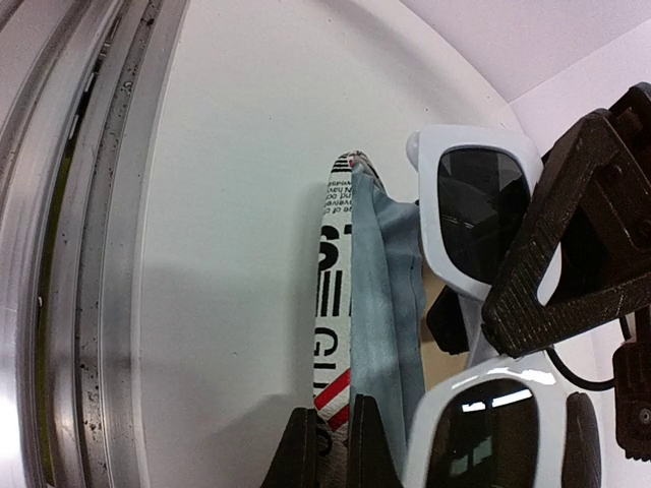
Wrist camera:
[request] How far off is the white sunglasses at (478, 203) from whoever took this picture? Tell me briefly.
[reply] About 9.6 cm from the camera.
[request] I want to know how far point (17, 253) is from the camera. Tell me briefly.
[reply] Depth: 6.9 cm.
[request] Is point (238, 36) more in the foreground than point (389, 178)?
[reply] yep
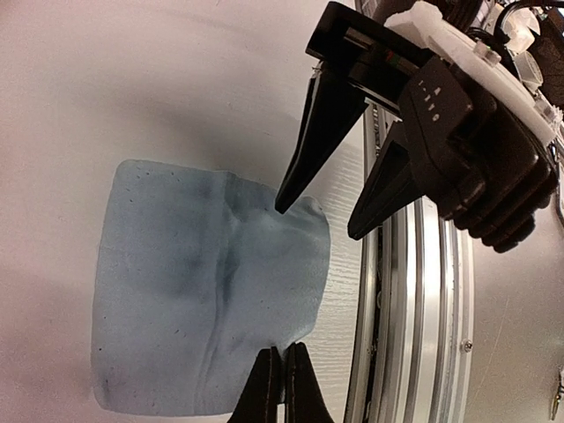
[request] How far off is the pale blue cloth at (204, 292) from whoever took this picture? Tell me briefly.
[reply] About 15.6 cm from the camera.
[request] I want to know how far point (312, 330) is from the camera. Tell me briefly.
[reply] Depth: 17.3 cm.
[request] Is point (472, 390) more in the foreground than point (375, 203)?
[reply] nope
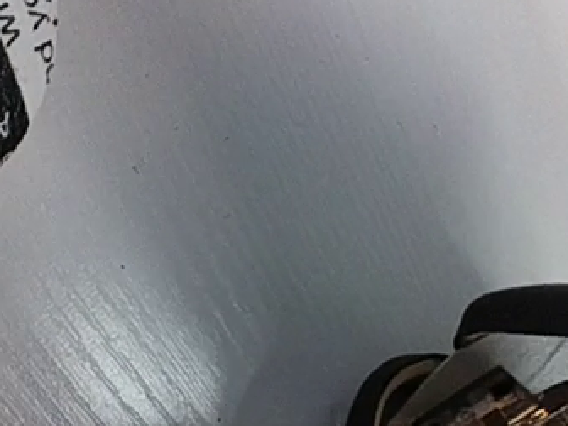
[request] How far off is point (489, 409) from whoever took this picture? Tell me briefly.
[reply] About 9.7 cm from the camera.
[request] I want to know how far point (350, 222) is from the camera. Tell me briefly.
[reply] Depth: 12.3 cm.
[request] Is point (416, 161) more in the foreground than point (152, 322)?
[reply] nope
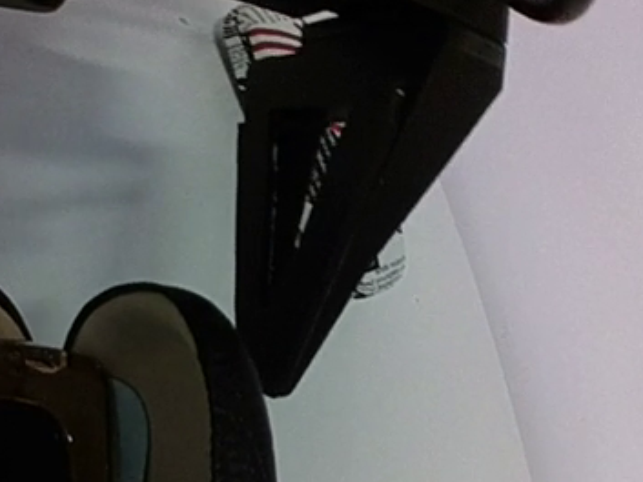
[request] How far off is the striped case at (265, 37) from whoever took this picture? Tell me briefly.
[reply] About 28.7 cm from the camera.
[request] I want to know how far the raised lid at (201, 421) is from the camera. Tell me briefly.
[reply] Depth: 7.5 cm.
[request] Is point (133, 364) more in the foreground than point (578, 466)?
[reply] yep
